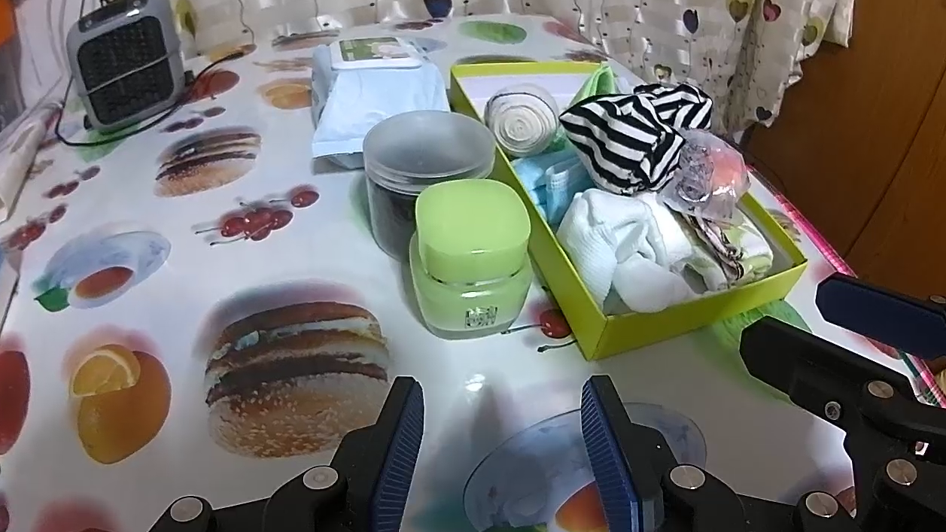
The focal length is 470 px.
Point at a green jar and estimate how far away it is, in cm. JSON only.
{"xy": [469, 262], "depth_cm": 18.3}
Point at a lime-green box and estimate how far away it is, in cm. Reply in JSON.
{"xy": [603, 333], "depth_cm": 20.1}
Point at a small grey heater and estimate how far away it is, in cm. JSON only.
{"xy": [126, 61], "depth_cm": 30.3}
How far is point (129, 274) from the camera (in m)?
0.224
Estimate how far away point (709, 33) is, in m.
0.766
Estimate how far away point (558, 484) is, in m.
0.174
